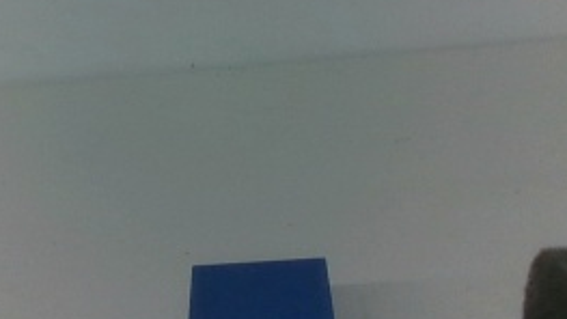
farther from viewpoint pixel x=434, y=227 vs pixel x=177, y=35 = pixel x=177, y=35
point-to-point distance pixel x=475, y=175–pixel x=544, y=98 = 9 centimeters
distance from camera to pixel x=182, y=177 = 52 centimeters
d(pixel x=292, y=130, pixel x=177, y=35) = 11 centimeters
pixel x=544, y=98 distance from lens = 57 centimeters
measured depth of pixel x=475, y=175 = 50 centimeters
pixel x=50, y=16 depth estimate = 60 centimeters
